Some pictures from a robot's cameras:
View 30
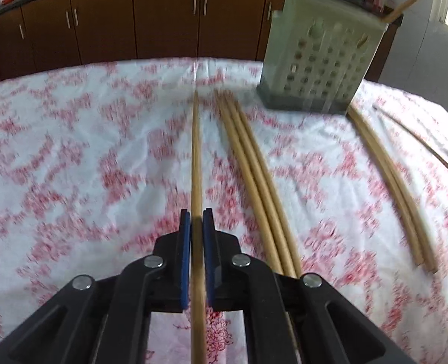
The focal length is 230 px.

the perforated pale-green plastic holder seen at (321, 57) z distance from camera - 0.210 m
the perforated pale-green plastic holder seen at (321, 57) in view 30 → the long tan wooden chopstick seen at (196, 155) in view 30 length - 0.177 m
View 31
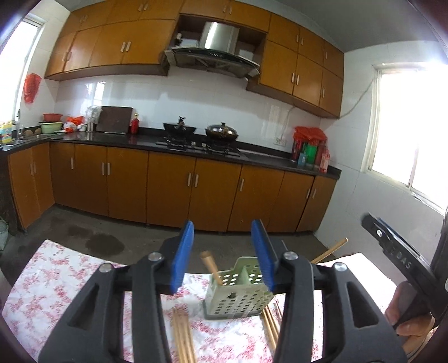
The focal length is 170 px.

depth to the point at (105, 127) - 1.504 m
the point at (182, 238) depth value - 0.097 m
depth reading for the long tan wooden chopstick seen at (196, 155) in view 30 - 0.168 m
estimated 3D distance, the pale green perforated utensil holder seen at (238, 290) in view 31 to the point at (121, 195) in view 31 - 1.408 m
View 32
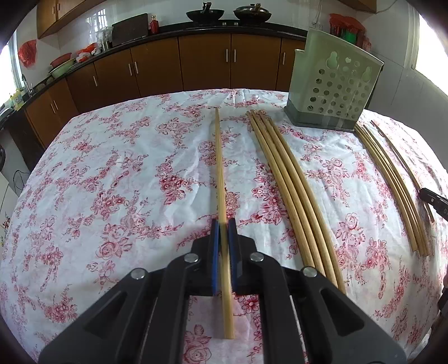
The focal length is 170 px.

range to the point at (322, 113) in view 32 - 0.208 m
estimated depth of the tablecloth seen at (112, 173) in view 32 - 0.167 m
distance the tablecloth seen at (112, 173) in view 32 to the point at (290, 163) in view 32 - 0.196 m
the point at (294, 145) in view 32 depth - 0.195 m
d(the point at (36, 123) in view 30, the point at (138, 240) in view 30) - 0.202 m
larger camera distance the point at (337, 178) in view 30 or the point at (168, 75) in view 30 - the point at (168, 75) in view 30
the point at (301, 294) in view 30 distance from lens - 0.067 m
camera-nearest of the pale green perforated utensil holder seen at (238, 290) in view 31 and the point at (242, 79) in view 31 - the pale green perforated utensil holder seen at (238, 290) in view 31
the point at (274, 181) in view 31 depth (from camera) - 1.516 m
